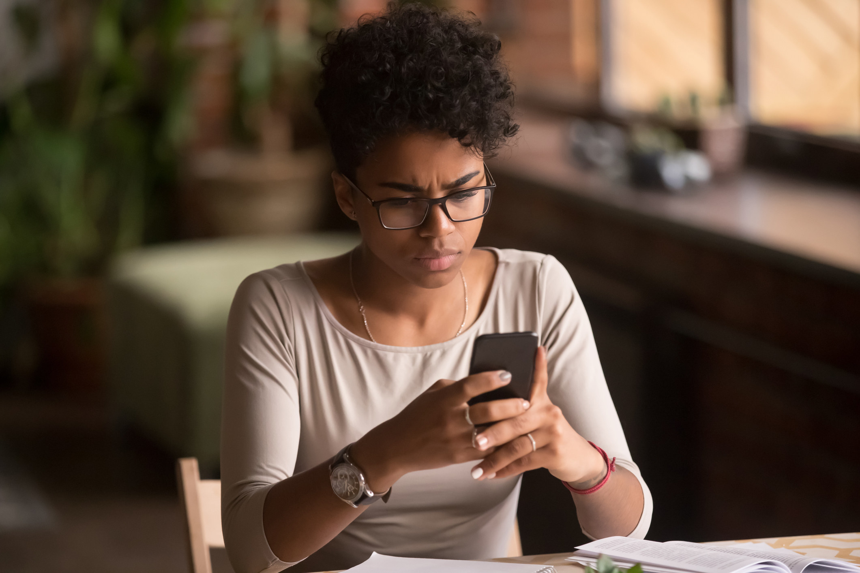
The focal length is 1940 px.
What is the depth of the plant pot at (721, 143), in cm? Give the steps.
Edges: (727, 106), (726, 173)
Actual span ~ 18.9 cm
Apparent span = sqrt((727 - 726)**2 + (173 - 106)**2) = 67 px
Depth = focal length * actual span / apparent span = 1940 * 18.9 / 67 = 547.3 cm
